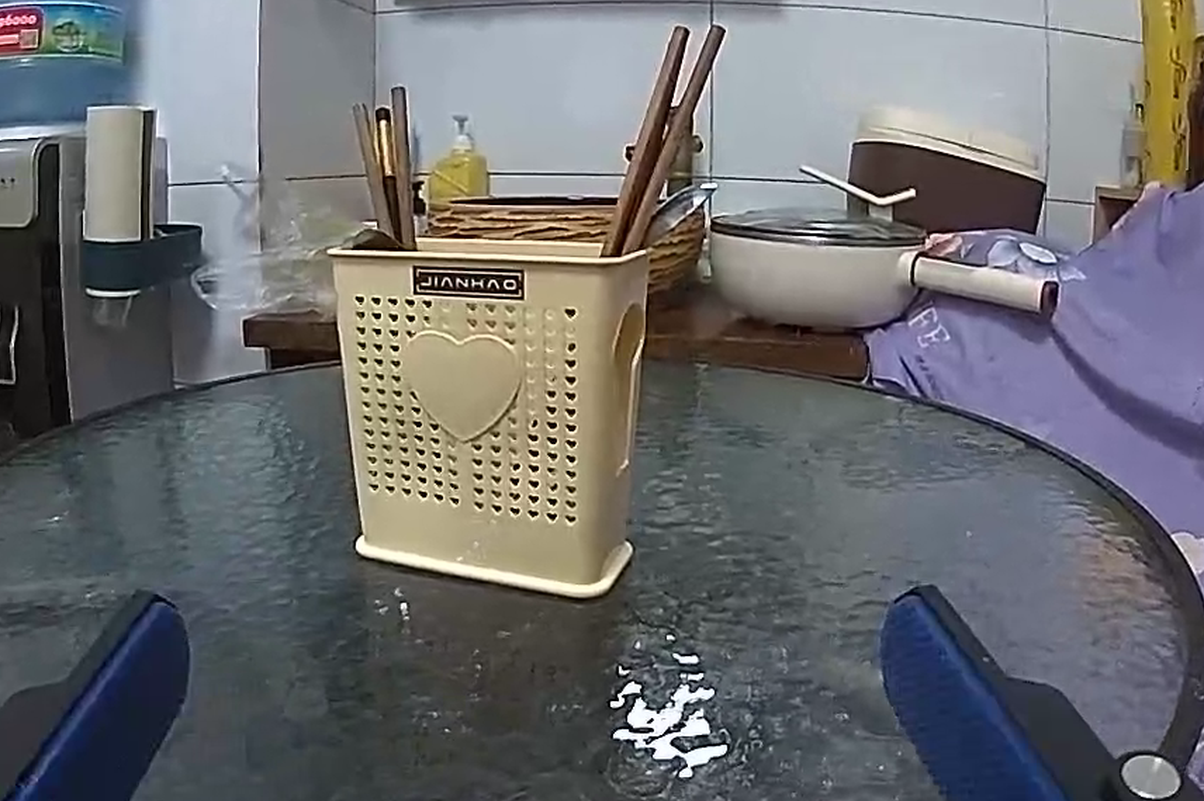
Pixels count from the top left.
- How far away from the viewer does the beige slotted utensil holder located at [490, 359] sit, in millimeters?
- Its depth is about 379 millimeters.
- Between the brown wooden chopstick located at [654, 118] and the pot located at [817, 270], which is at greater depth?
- The pot.
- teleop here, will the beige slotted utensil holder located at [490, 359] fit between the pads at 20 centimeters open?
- Yes.
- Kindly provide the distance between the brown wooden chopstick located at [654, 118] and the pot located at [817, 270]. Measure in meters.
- Around 0.63 meters, point to point.
